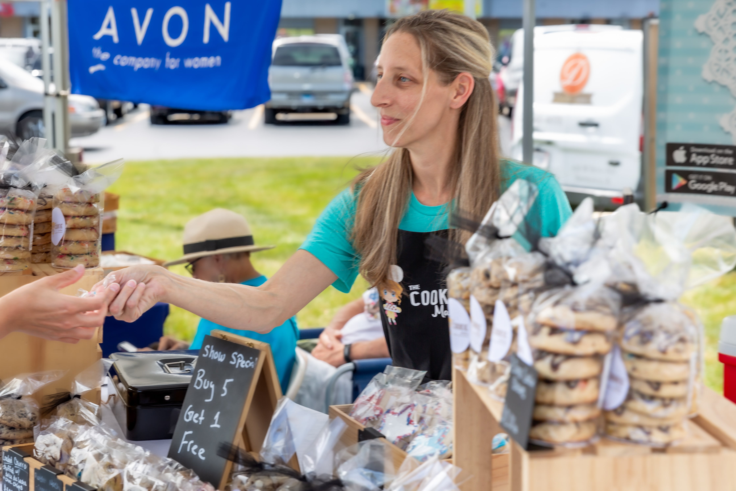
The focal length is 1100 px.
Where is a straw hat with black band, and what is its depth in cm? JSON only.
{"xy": [217, 236], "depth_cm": 282.6}
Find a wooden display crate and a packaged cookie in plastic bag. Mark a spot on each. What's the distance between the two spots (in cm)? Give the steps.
Wooden display crate: at (358, 427), depth ≈ 171.7 cm
Packaged cookie in plastic bag: at (573, 333), depth ≈ 126.4 cm
Difference across the image ≈ 30.9 cm
Depth difference = 171.7 - 126.4 = 45.3 cm
Total distance = √(difference across the image² + depth difference²) = √(30.9² + 45.3²) = 54.8 cm
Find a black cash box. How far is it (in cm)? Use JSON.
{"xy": [150, 391], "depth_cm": 187.8}
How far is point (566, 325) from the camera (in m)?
1.26
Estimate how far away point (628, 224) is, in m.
1.35
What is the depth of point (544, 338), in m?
1.28
